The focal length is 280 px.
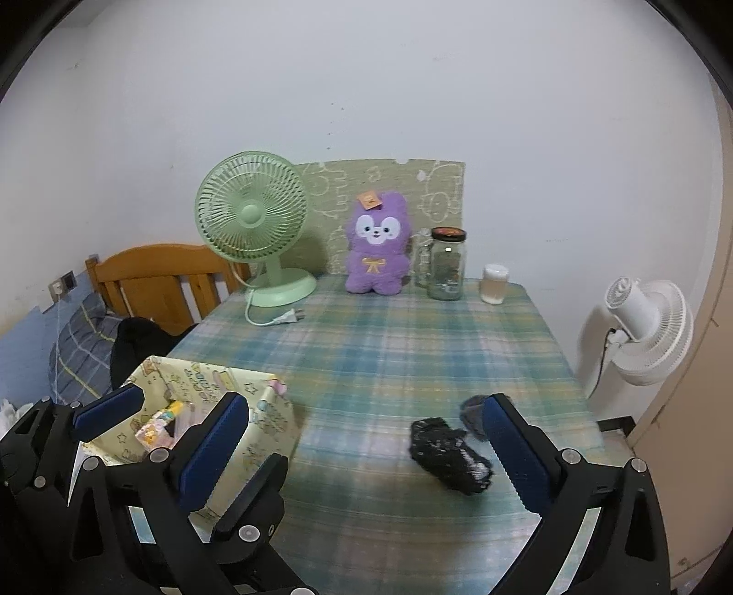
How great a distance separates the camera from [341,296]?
1.972 feet

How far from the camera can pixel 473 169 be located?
52.5 cm

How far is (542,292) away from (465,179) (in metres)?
0.356

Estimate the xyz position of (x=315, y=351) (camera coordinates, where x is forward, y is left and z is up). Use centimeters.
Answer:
(44.4, 7.7, -5.7)

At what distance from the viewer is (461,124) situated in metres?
0.477

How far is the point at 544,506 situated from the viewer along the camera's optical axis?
0.054m

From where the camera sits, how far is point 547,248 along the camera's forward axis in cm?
57.7

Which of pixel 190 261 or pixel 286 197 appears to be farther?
pixel 190 261

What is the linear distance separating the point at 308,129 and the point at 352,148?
0.114 metres

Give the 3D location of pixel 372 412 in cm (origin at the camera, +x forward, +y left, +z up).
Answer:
(33.5, -1.0, -12.0)

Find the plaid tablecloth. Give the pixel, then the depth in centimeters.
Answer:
[390,348], 44.3 centimeters

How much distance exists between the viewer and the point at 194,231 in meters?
0.698

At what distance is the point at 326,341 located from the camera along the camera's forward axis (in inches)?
18.29

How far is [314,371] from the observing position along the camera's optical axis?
404 millimetres

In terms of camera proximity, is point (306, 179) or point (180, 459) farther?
point (306, 179)

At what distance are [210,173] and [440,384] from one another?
19.77 inches

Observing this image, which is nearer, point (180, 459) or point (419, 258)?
point (180, 459)

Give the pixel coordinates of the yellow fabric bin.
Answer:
(270, 421)

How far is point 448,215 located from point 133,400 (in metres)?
0.637
